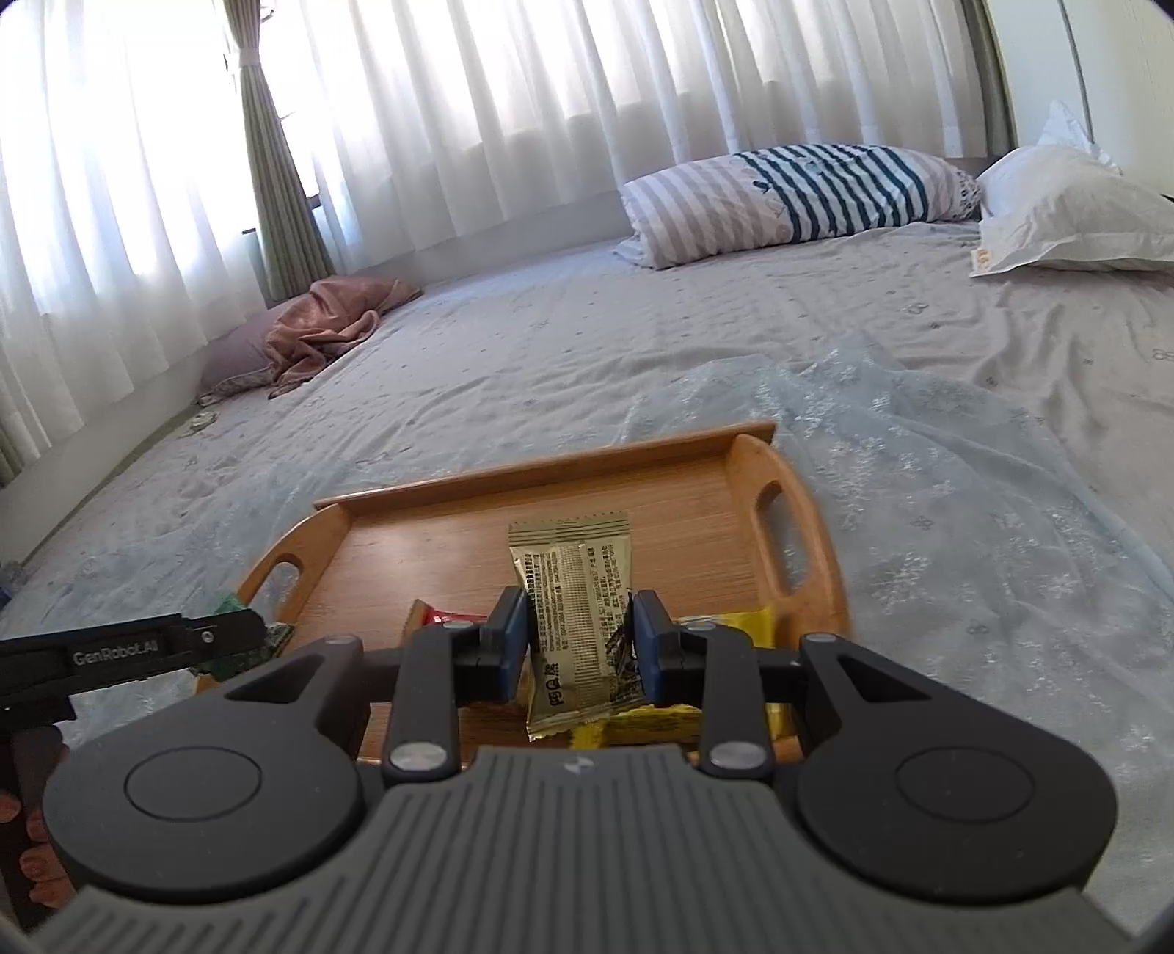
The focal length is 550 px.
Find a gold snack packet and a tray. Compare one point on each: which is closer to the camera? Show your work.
Gold snack packet: pixel (577, 609), depth ≈ 13.4 cm
Tray: pixel (453, 544), depth ≈ 36.8 cm
Compare the depths: 13.4 < 36.8
Closer to the camera: gold snack packet
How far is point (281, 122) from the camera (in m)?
1.312
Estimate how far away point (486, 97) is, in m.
1.347
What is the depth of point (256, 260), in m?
1.407
